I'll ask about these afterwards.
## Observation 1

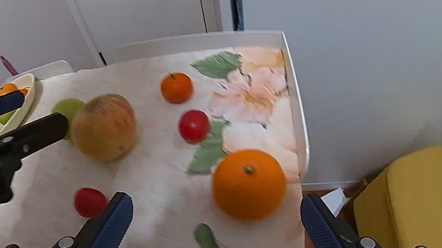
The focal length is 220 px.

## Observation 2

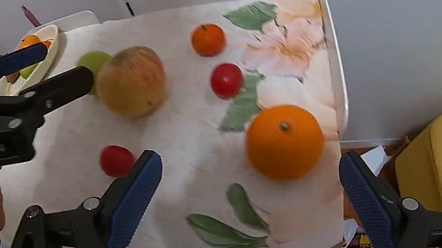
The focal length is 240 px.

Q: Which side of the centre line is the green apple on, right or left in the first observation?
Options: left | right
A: left
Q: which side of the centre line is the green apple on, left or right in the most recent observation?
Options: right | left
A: left
